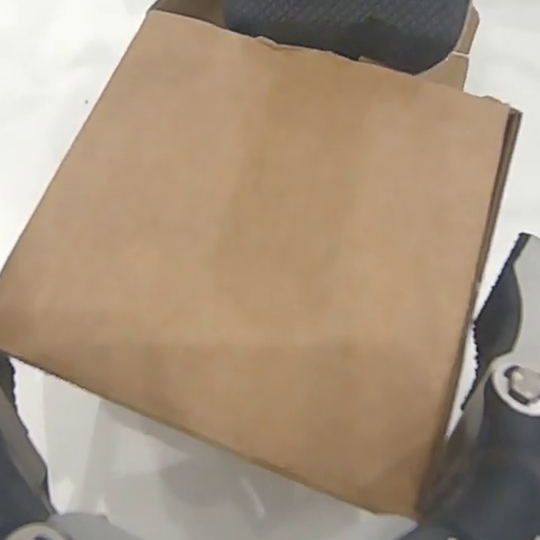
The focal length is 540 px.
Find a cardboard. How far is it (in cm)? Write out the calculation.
Position in the image: (251, 252)
Edge pixels: (88, 120), (477, 287)
Apparent span = √((477 - 88)² + (287 - 120)²) = 423 px
Real span ≈ 8.5 cm
Distance from the camera = focal length · real span / apparent span = 540 · 8.5 / 423 = 10.9 cm
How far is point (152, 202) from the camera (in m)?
0.103
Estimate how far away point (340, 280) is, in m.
0.097
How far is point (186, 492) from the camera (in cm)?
15.0
